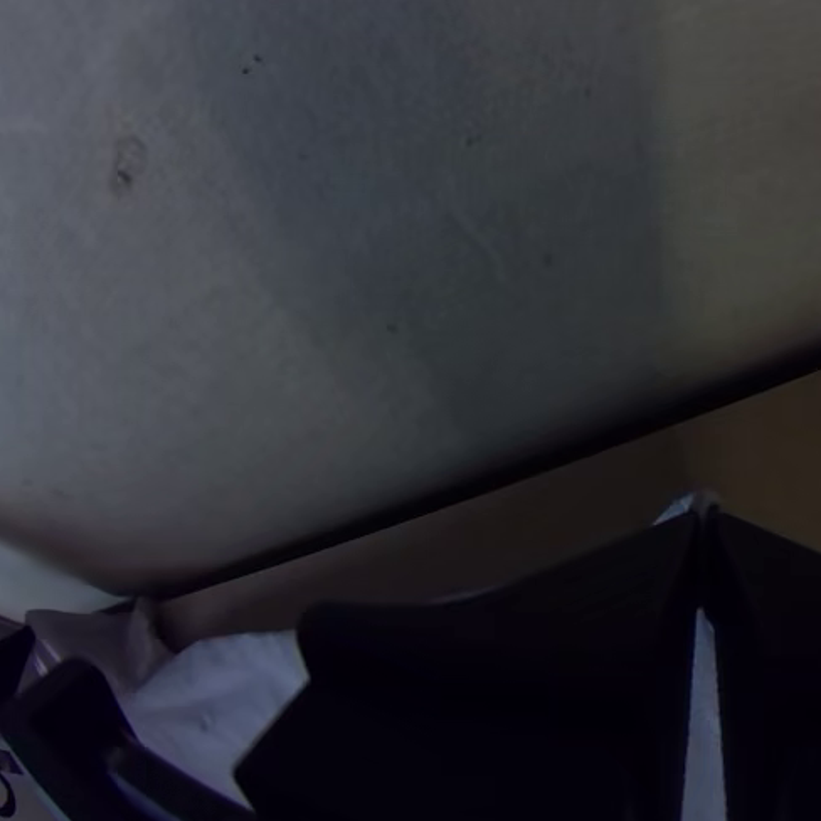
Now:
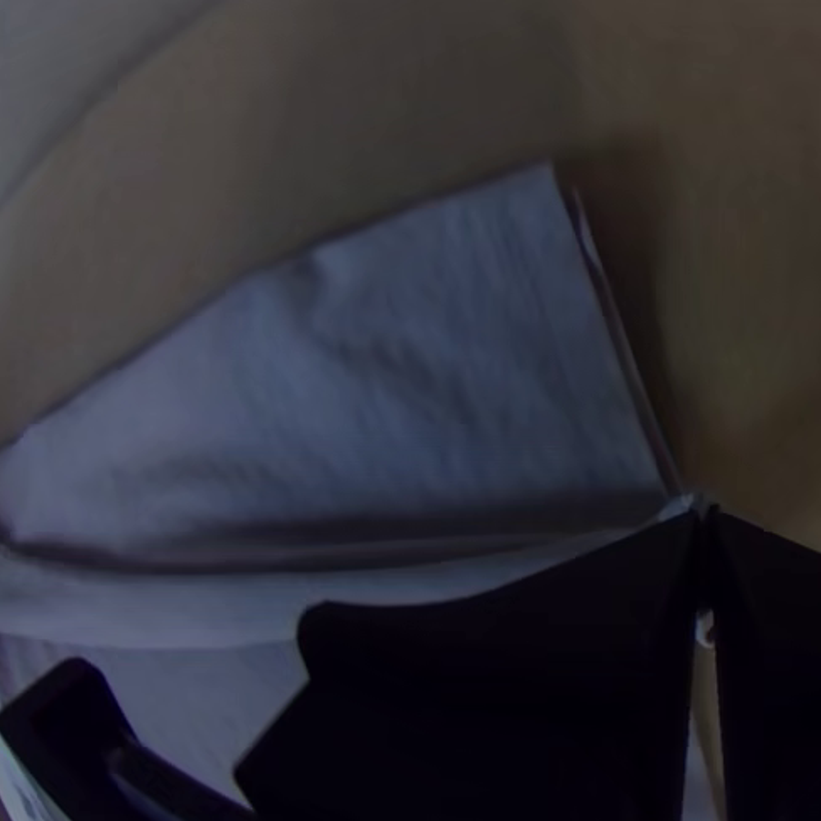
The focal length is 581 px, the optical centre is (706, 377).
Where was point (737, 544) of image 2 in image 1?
on the gripper
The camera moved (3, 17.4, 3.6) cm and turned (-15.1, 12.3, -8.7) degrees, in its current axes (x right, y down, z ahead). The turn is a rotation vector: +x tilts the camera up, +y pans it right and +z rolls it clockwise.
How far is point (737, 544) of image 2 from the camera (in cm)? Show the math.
Same point in image 1: it moves with the camera, so can't triangulate
Depth ~ 8.2 cm
